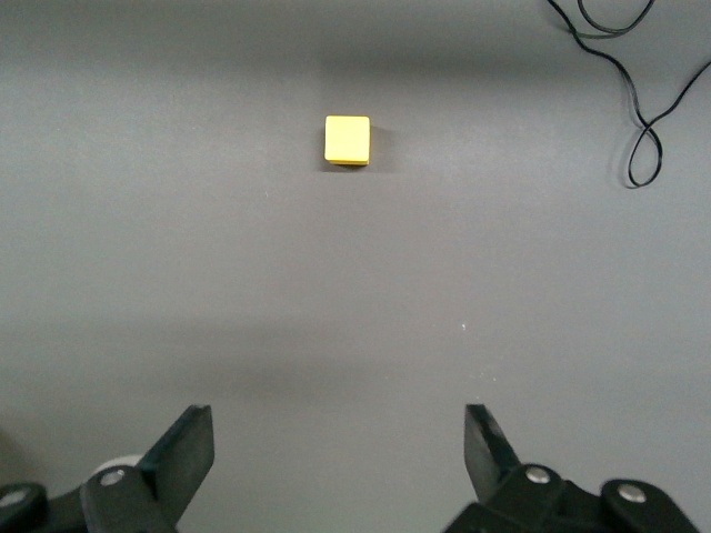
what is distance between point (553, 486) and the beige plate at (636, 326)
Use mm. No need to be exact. Not in view
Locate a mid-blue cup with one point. Not in view
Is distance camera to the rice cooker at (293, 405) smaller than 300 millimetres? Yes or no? Rice cooker not visible
